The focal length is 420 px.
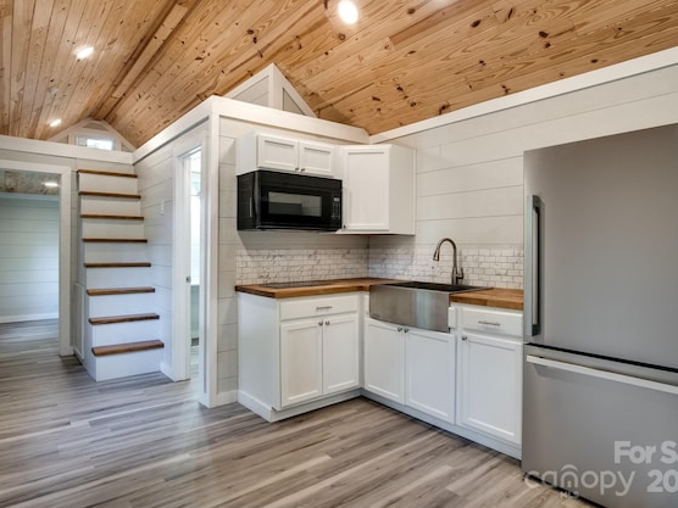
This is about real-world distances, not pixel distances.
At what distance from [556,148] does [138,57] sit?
3.96 m

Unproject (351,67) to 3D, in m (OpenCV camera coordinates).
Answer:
(0.10, -1.45, 3.21)

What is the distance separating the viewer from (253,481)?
2.17 meters

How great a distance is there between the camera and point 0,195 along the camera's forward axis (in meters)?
6.69

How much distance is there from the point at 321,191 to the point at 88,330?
2761 millimetres

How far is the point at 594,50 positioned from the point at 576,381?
184cm

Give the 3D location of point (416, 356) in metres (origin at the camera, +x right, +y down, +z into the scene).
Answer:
(0.53, 0.70, 2.82)

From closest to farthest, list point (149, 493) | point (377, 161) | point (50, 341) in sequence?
point (149, 493) → point (377, 161) → point (50, 341)

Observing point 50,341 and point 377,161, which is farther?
point 50,341

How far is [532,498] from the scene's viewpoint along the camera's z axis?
198 cm

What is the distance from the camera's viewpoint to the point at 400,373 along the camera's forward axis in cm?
294

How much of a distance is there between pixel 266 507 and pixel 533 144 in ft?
8.77

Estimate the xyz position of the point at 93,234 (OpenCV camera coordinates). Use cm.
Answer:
(-265, -21, 456)

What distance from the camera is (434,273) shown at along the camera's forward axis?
3459 millimetres

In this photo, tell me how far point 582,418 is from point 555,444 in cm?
21

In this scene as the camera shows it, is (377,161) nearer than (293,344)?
No

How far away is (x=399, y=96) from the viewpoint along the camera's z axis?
10.9 feet

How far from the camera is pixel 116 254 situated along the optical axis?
457 cm

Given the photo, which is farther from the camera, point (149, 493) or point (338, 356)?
point (338, 356)

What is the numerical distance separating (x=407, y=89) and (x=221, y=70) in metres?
1.81

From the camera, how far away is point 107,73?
14.1ft

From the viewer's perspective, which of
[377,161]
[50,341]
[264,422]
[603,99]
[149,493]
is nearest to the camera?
[149,493]

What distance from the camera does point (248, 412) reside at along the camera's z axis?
3.06 meters
